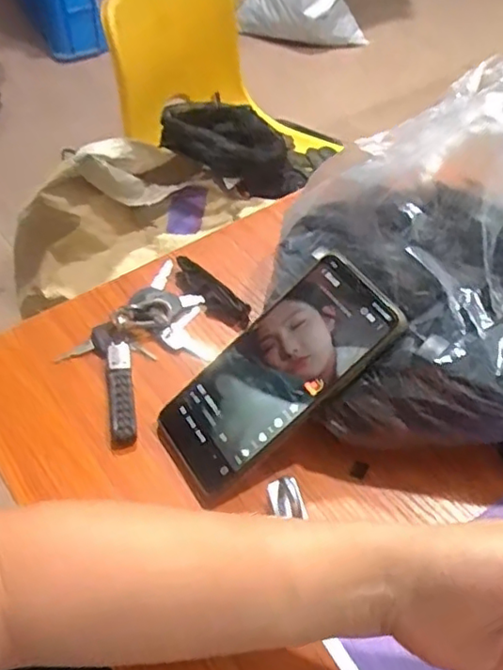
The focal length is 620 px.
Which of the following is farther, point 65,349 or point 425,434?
point 65,349

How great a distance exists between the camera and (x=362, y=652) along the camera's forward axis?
1.100 ft

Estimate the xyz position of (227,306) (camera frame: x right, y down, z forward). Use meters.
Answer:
(-0.019, -0.022, 0.495)

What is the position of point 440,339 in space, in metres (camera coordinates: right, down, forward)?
(0.113, 0.003, 0.366)

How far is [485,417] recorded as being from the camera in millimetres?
369

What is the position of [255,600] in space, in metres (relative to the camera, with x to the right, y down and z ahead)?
(0.002, 0.126, 0.285)

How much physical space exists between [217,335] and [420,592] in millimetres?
282

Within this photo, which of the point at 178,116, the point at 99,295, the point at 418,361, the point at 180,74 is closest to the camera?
the point at 418,361

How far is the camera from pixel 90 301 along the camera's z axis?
500 mm

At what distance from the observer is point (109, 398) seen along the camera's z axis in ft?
1.45

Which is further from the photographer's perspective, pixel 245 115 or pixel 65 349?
pixel 245 115

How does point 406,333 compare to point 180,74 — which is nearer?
point 406,333

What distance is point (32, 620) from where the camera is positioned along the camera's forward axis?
0.29 meters

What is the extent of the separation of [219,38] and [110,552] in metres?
1.10

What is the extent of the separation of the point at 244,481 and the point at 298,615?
117 mm

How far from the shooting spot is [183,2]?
1044mm

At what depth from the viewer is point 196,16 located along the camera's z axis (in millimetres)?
1098

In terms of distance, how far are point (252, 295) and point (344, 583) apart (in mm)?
286

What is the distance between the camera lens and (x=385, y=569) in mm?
269

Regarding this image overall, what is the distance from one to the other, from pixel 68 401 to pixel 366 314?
0.22 m

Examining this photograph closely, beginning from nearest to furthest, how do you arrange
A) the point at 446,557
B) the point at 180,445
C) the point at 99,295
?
the point at 446,557 → the point at 180,445 → the point at 99,295

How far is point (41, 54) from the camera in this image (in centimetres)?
216.5

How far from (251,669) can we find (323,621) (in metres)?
0.09
